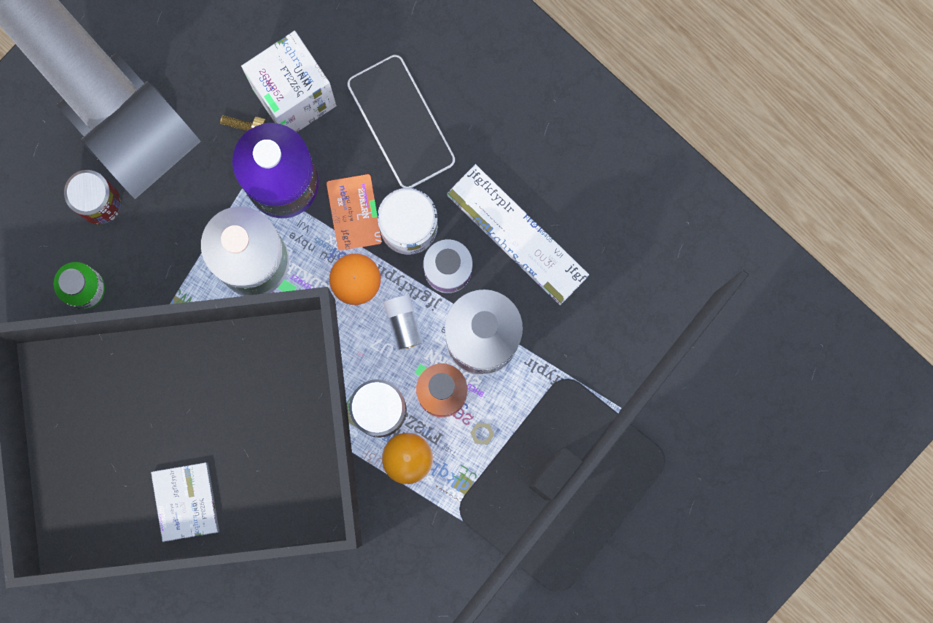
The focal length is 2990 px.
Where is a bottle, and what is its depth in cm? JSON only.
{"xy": [482, 332], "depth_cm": 332.3}
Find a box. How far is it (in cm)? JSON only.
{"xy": [517, 234], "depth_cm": 360.8}
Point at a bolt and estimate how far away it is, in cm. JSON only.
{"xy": [241, 123], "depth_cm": 363.2}
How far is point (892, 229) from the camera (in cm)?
452.0
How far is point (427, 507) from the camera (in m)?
3.623
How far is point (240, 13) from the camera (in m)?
3.659
